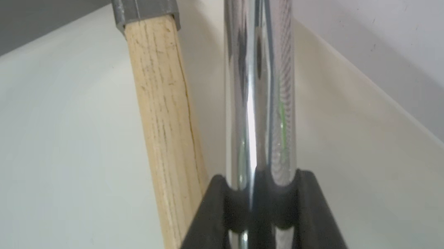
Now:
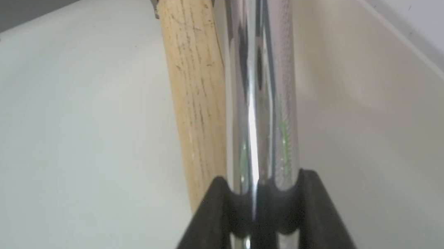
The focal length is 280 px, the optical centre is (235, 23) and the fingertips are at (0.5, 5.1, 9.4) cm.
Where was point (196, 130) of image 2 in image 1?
[159, 143]
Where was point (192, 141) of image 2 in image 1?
[156, 154]
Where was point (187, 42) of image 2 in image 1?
[150, 65]
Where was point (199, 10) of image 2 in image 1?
[162, 34]
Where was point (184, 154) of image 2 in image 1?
[151, 166]
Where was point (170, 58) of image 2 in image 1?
[136, 80]
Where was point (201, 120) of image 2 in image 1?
[163, 134]
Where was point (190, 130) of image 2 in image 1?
[154, 143]
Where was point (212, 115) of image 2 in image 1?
[174, 129]
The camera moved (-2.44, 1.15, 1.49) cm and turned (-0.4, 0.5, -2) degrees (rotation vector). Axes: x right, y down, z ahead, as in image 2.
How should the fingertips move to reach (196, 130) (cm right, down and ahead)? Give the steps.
Same point in image 1: (159, 143)
Lens distortion: small
Corrected for the turn = (159, 143) rotated by (0.4, -0.5, 2) degrees = (152, 138)
Shift in x = 152 - 196 = -44 px
Pixels from centre = 152 - 235 = -83 px
Depth = (focal length * move right - pixels from centre * move ahead) / shift = (280 * (-2.44) - (-83) * 1.49) / (-44) = (-683.2 - (-123.67)) / (-44) = -559.53 / (-44) = 12.7 cm
Right of the camera ≈ -1.8 cm
Down from the camera ≈ 4.5 cm
From the fingertips = (right, down, depth) - fingertips = (-1.8, 4.5, 12.7) - (0.5, 5.1, 9.4) = (-2.3, -0.6, 3.3) cm
Between the fingers? no
